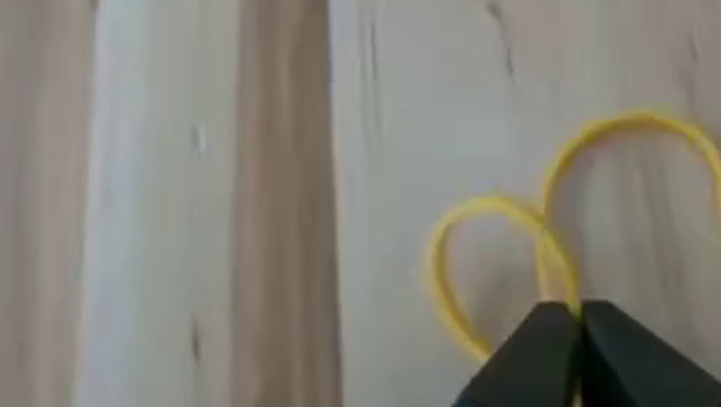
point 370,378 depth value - 12.2 centimeters.
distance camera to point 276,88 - 14.0 centimeters.
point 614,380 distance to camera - 7.7 centimeters.
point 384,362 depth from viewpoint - 12.2 centimeters.
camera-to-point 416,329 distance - 12.3 centimeters.
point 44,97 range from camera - 14.8 centimeters.
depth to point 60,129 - 14.6 centimeters.
